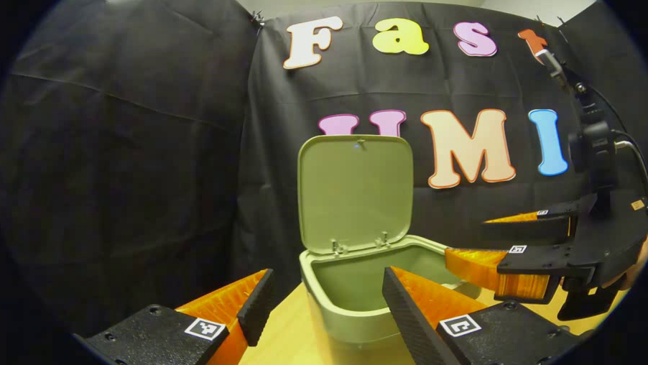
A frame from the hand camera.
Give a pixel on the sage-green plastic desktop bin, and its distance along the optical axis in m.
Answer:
(364, 338), 0.177 m
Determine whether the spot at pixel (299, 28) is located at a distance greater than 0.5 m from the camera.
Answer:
yes
